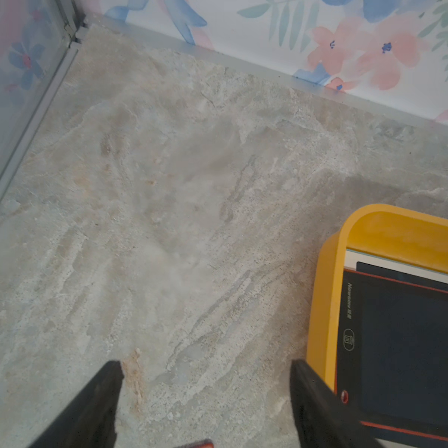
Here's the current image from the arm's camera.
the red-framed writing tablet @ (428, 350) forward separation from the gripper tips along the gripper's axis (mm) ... 130
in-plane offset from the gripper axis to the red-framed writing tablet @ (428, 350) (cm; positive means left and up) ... -24.9, -15.5
